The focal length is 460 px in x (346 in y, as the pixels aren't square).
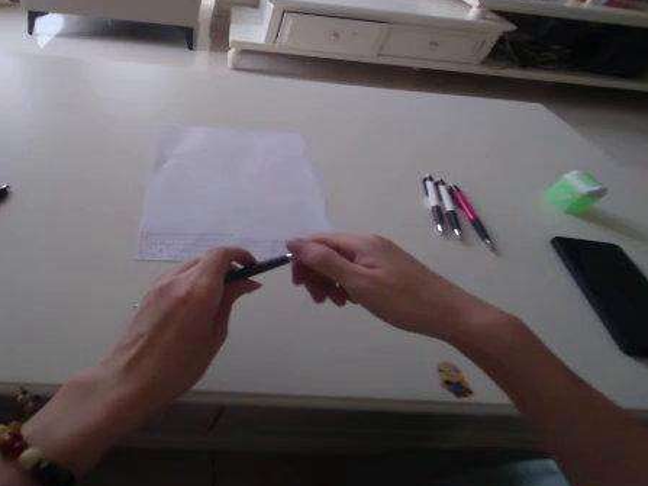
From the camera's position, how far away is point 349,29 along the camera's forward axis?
1490 mm

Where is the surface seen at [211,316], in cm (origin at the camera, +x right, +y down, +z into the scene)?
(-7.2, 6.0, 30.1)

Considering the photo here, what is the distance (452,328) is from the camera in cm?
29.9

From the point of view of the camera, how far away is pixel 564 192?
2.139ft

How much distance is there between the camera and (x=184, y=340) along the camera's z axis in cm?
28.7

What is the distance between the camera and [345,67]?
1856mm

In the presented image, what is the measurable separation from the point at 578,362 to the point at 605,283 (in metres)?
0.13

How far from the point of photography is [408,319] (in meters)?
0.30

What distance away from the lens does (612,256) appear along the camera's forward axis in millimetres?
601

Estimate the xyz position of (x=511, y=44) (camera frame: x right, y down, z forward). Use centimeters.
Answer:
(74.6, -104.8, 182.8)

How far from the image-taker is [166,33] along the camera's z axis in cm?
168.4

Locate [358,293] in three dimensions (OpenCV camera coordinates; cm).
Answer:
(1.7, 3.8, 30.3)

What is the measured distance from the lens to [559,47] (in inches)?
75.38
